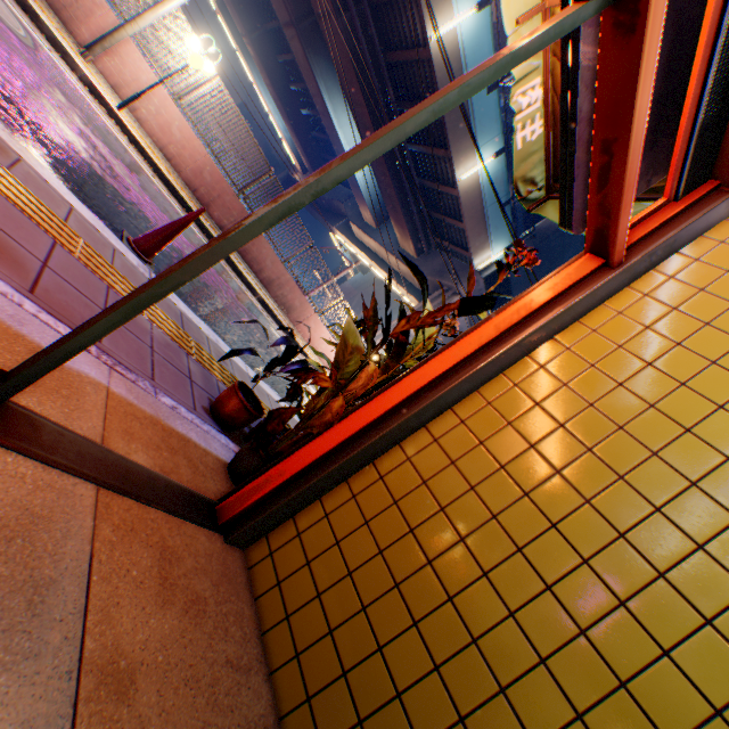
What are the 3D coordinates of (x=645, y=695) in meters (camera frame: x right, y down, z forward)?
(0.85, 1.01, 1.11)

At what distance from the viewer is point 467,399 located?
1941 mm

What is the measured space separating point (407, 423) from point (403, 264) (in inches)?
827

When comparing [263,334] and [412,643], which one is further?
[263,334]

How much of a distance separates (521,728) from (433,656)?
32cm

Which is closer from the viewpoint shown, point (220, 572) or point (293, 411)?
point (220, 572)

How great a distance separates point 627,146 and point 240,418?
8.26 ft

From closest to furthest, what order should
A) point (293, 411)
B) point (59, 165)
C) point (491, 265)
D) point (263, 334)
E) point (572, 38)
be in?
point (572, 38) → point (293, 411) → point (59, 165) → point (263, 334) → point (491, 265)

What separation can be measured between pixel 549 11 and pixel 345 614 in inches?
138

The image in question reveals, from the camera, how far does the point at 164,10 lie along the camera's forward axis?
7383mm

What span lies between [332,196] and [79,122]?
94.6 ft

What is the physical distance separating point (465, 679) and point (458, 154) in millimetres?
17444

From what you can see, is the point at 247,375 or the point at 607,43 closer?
the point at 607,43

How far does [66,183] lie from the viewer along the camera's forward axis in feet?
10.8

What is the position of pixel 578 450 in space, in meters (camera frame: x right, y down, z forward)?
(0.93, 0.37, 1.59)

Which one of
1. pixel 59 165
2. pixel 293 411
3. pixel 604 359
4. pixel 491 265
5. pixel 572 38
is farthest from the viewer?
pixel 491 265

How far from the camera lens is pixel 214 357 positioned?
3.36 m

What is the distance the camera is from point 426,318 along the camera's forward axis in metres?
1.82

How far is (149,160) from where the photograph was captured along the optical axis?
7668 mm

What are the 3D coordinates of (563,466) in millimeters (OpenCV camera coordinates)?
(857, 440, 1572)

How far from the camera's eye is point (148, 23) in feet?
24.3

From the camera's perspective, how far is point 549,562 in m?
1.39

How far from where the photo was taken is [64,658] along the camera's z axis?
2.97ft
